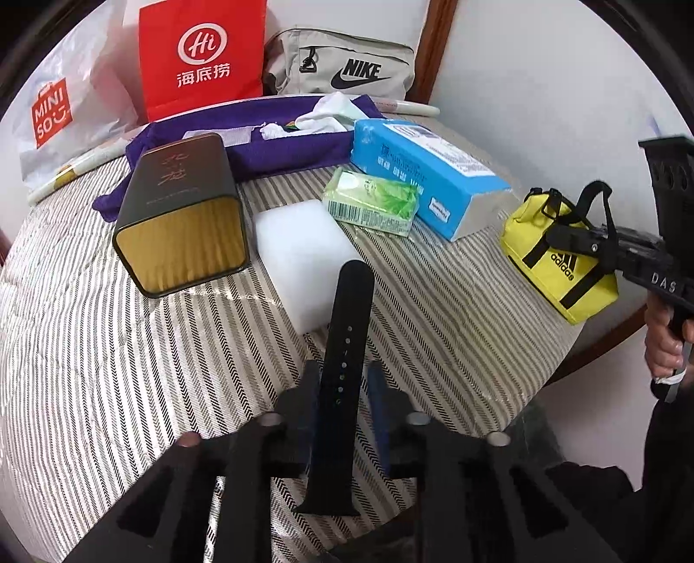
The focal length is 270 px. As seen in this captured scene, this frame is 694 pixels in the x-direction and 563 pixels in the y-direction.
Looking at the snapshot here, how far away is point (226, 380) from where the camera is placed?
0.132 meters

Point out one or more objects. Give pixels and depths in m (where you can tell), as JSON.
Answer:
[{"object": "black watch strap", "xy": [347, 329], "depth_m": 0.132}, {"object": "Miniso bag", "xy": [52, 113]}, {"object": "Nike bag", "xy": [343, 65]}, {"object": "striped bed", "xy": [87, 347]}, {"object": "red paper bag", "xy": [204, 56]}, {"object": "purple cloth", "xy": [282, 147], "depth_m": 0.230}]

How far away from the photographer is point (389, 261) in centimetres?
19.9

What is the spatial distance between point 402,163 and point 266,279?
160mm

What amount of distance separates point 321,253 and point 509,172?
0.490m

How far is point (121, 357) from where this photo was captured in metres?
0.123

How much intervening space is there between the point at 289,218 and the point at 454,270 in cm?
13.8

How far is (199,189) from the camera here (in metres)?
0.123

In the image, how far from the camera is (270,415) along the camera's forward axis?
0.255 feet

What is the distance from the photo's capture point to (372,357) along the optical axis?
15.3 centimetres

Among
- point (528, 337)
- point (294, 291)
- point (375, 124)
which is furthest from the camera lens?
point (375, 124)

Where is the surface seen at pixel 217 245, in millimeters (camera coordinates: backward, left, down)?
(-147, 76, -33)

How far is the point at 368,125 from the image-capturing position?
231mm

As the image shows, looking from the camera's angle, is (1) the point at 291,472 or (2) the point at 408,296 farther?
(2) the point at 408,296

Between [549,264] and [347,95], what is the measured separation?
47.4 centimetres

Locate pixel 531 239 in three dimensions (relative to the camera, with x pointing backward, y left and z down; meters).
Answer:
(-0.163, -0.144, -0.047)

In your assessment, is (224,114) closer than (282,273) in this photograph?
No

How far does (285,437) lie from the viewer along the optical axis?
0.071 meters
